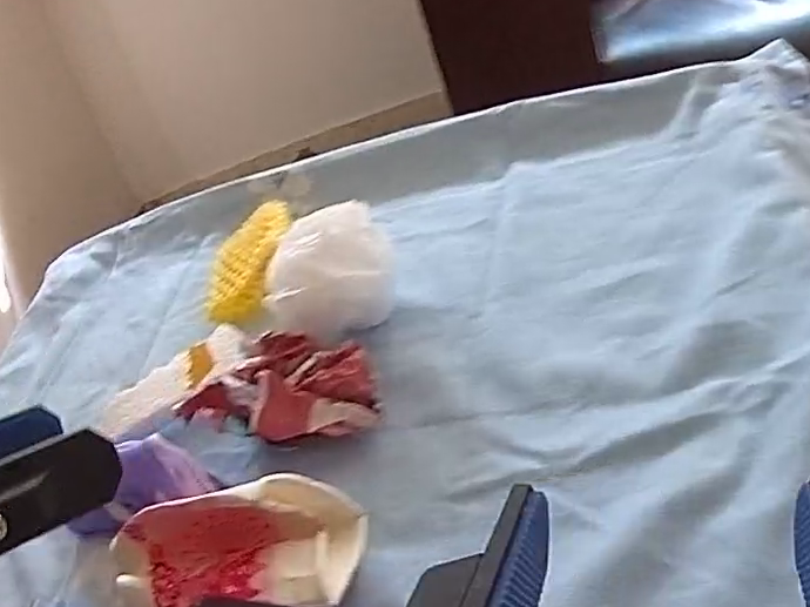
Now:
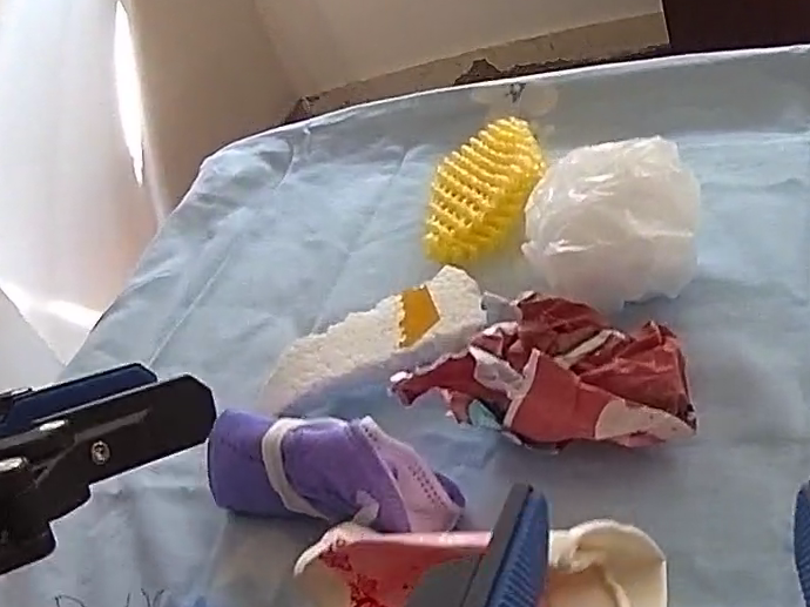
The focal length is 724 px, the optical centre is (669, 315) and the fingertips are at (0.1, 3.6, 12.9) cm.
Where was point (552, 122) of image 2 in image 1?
[307, 201]
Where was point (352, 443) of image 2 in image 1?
[146, 454]
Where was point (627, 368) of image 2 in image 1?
[327, 375]
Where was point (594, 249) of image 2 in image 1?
[303, 292]
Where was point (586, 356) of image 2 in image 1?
[304, 372]
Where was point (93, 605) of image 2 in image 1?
out of view
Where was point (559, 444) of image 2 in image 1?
[292, 441]
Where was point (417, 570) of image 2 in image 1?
[193, 540]
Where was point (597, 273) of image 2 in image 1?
[309, 310]
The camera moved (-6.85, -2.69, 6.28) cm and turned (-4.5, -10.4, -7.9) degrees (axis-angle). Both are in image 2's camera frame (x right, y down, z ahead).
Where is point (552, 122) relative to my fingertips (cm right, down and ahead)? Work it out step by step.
Same point in image 1: (307, 201)
Lens distortion: too large to triangulate
Estimated depth ≈ 34.0 cm
Right of the camera ≈ -5.7 cm
Down from the camera ≈ -9.4 cm
Offset = (right, down, depth) - fingertips = (-5.7, -9.4, 34.0) - (0.1, 3.6, 12.9) = (-5.8, -13.0, 21.1) cm
If I closed now, would that point be between the fingertips? no
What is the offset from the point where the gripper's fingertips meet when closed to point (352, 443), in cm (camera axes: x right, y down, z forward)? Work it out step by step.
Same point in image 1: (146, 454)
Lens distortion: noticeable, but triangulation still works here
With the camera's turn undone = (146, 454) rotated by (4.5, 10.4, 7.9) degrees = (319, 328)
Shift in y = 328 - 443 = -115 px
Pixels from centre = 328 - 315 = 13 px
Depth = (focal length · move down - pixels from centre · move ahead) / shift = (724 · (-2.69) - 13 · 6.28) / (-115) = (-1947.56 - 81.64) / (-115) = -2029.2 / (-115) = 17.6 cm
Right of the camera ≈ -8.4 cm
Down from the camera ≈ 3.4 cm
Offset = (right, down, depth) - fingertips = (-8.4, 3.4, 17.6) - (0.1, 3.6, 12.9) = (-8.5, -0.2, 4.7) cm
If I closed now, would that point be between the fingertips? no
